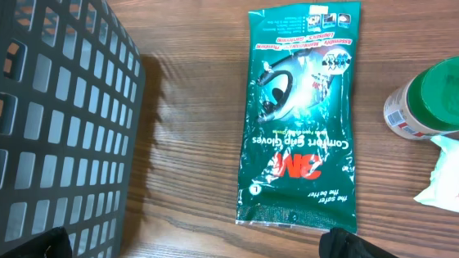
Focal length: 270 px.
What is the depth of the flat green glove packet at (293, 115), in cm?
32.4
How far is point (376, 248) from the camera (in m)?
0.076
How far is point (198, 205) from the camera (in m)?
0.373
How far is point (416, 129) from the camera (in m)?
0.277
